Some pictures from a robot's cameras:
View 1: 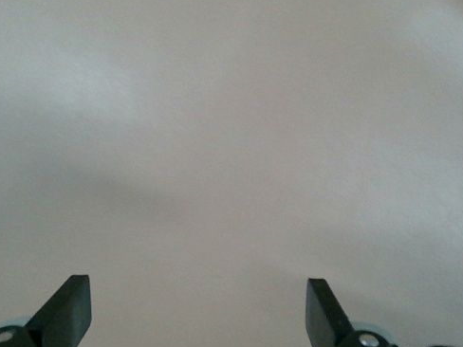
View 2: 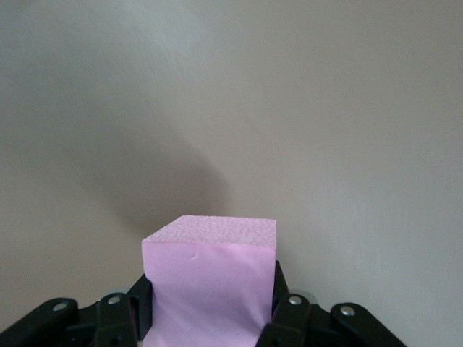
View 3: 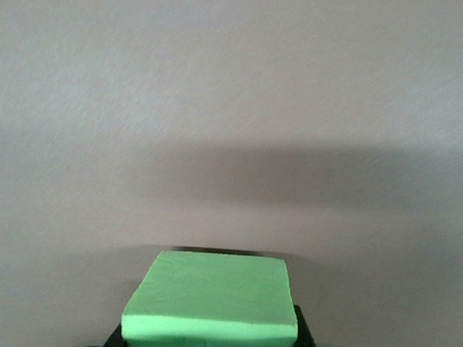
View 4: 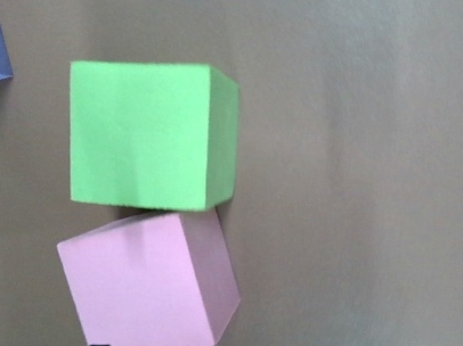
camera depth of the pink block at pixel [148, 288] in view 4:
20 cm
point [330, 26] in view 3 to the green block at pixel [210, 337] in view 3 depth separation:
7 cm
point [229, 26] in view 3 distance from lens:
18 cm
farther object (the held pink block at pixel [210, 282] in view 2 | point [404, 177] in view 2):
point [404, 177] in view 2
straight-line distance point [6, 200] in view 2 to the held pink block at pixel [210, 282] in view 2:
23 cm
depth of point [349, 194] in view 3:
19 cm
